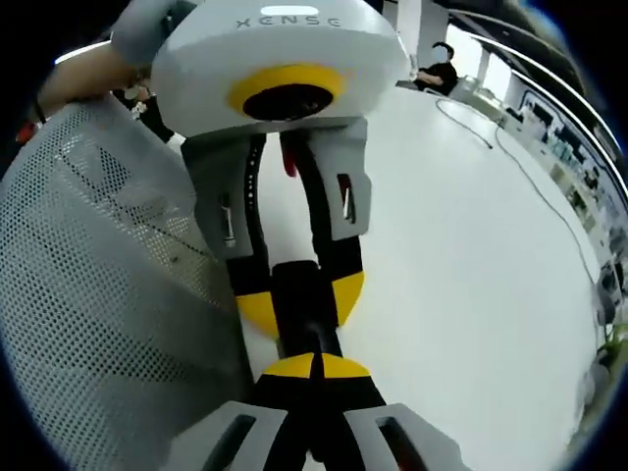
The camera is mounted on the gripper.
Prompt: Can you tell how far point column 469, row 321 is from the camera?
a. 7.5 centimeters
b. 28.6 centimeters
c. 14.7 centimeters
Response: c

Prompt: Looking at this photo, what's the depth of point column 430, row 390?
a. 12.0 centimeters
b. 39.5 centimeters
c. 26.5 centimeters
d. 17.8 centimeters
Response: a

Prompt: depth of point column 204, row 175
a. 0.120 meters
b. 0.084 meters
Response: b

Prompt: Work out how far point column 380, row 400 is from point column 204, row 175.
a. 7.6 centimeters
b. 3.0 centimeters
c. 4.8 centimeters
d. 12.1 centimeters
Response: d

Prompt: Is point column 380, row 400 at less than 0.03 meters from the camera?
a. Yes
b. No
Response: b

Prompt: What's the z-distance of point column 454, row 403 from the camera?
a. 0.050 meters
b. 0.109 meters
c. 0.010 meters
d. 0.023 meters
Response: b

